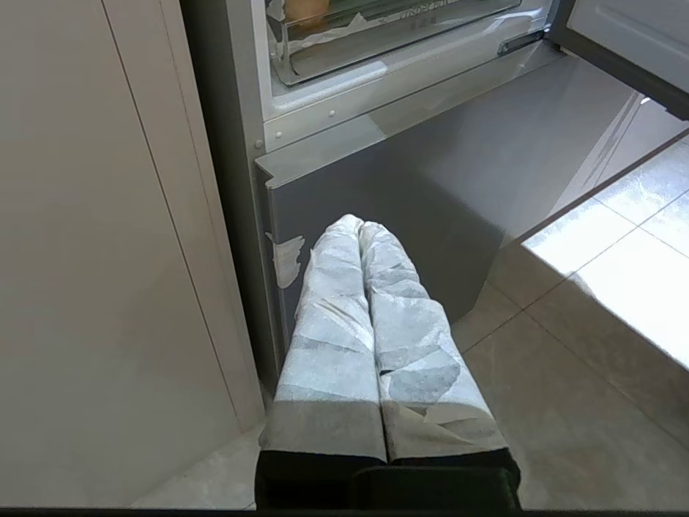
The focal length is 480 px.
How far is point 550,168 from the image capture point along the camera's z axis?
1.307 meters

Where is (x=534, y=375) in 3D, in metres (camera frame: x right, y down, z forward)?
(0.493, 0.306, 1.304)

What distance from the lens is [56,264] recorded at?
1.735 feet

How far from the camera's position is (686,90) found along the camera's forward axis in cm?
68.8

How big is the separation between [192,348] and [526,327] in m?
0.975

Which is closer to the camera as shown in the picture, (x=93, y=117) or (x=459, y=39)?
(x=93, y=117)

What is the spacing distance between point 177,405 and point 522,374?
34.75 inches

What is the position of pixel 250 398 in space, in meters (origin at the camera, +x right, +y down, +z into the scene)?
(-0.213, 0.307, 1.056)

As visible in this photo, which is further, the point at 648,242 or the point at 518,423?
the point at 648,242

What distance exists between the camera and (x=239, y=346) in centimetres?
89.1

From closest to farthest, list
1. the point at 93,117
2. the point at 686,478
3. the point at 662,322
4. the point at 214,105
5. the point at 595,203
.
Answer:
the point at 93,117
the point at 214,105
the point at 686,478
the point at 662,322
the point at 595,203

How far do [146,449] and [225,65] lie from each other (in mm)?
752

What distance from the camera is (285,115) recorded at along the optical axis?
0.592 m

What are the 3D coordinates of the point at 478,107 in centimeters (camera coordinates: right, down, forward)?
(19.4, -22.4, 73.0)

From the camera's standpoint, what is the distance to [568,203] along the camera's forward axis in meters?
1.615

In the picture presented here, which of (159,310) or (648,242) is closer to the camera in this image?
(159,310)

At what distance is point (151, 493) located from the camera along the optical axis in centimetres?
104.0

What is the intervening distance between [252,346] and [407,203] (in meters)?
0.435

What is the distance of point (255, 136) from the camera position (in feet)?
1.894

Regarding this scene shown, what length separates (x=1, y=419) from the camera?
24.58 inches

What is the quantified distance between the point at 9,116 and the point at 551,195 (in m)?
1.382

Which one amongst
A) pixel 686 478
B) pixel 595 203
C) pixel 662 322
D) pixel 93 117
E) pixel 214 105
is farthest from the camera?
pixel 595 203

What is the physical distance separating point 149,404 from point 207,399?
0.450ft
